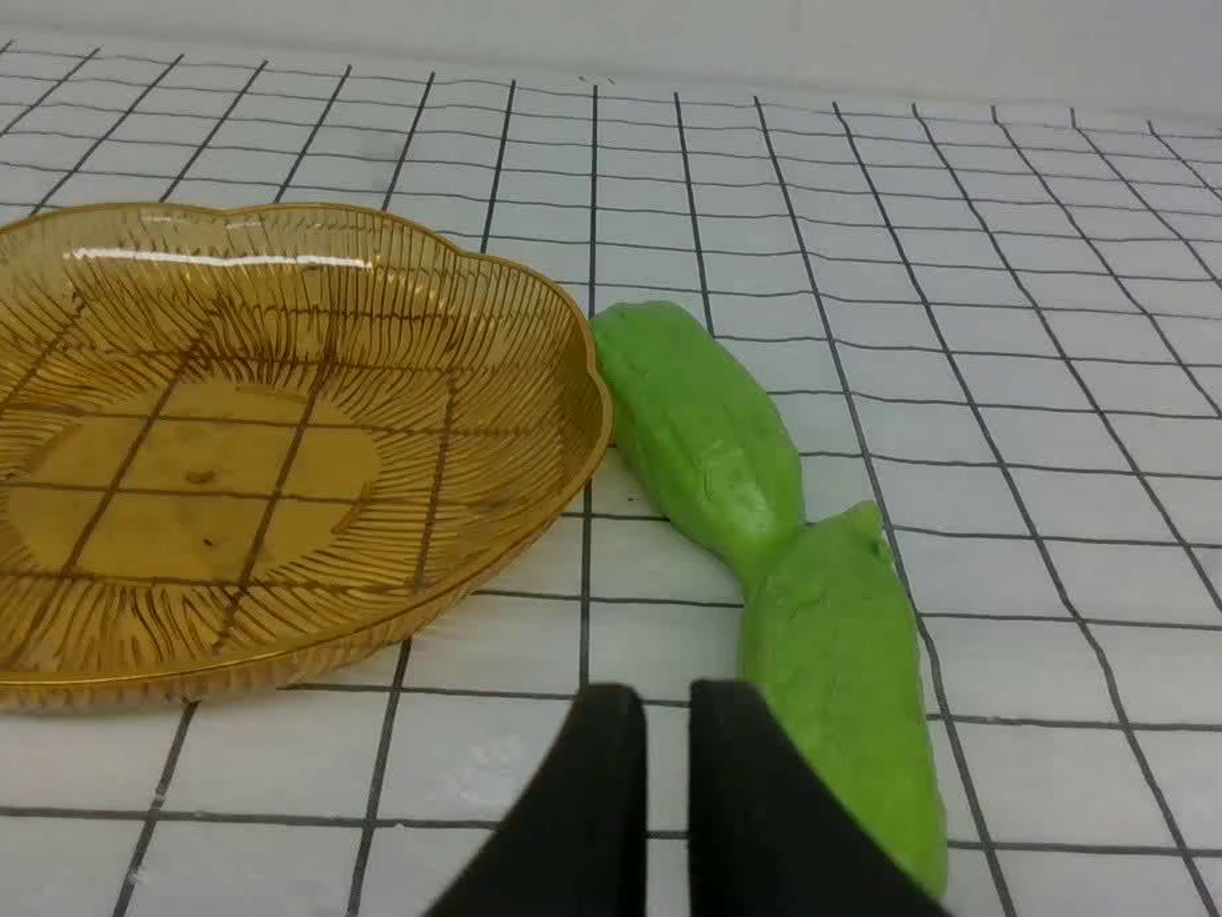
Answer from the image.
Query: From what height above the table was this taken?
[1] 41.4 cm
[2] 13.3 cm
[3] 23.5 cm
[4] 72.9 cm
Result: [3] 23.5 cm
